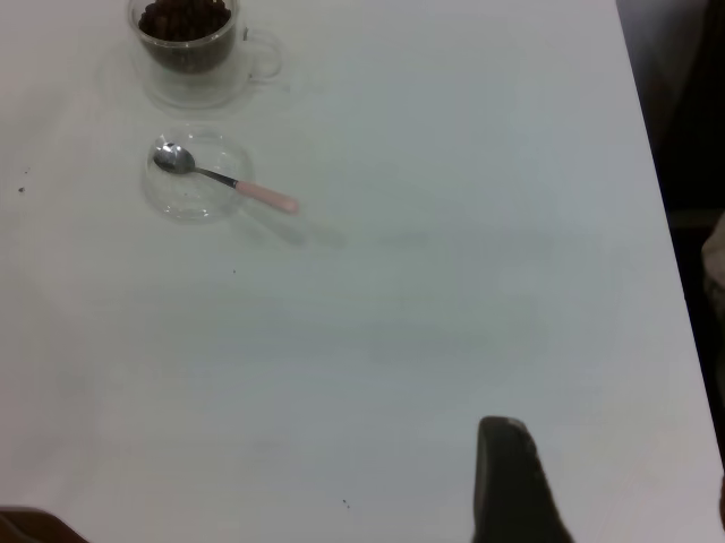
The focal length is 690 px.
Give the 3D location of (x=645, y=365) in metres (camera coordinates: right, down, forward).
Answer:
(0.207, 0.063, 0.499)

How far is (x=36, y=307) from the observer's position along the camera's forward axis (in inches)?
19.62

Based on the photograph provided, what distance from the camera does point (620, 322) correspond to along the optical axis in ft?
1.69

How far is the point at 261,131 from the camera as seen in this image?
1.905 feet

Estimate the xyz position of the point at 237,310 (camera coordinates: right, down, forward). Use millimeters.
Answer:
(-87, 24, 505)

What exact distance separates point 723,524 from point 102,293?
0.45 m

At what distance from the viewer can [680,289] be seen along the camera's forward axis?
0.53 meters

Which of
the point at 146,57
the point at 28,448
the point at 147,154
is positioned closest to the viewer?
the point at 28,448

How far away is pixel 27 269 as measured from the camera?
51.2 centimetres

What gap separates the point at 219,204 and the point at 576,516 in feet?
1.12

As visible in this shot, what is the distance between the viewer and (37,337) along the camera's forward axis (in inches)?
19.21

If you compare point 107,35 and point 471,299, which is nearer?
point 471,299

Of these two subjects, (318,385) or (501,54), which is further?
(501,54)

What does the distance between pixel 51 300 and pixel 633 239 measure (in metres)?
0.44

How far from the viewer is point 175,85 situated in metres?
0.59

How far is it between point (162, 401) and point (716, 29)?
55.2cm

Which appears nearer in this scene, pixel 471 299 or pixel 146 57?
pixel 471 299

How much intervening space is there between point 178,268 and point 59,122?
0.17 metres

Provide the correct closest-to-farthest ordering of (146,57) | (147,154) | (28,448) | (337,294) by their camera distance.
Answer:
(28,448) → (337,294) → (147,154) → (146,57)

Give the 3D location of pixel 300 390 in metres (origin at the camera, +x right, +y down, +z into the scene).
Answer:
(-0.039, 0.079, 0.479)

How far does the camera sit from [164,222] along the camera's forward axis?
536 millimetres

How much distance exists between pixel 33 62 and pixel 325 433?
414mm

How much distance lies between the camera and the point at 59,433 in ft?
1.50
